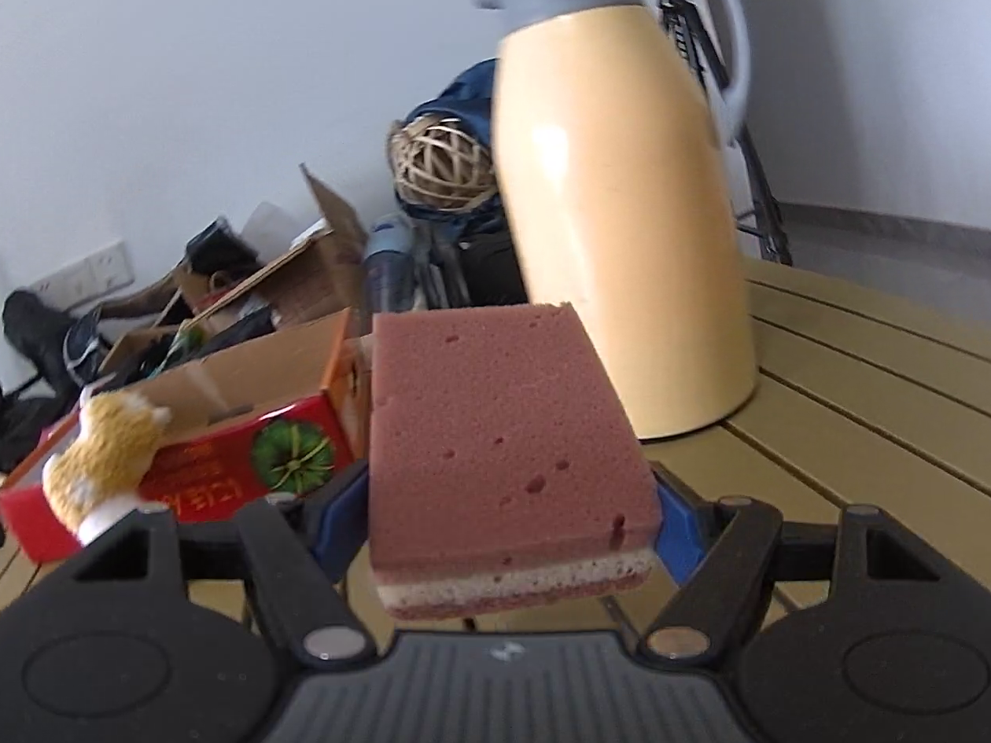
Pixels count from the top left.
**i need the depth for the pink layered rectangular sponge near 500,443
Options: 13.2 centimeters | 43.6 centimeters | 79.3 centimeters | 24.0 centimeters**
13.2 centimeters

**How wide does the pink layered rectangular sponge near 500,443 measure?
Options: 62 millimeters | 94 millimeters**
62 millimeters

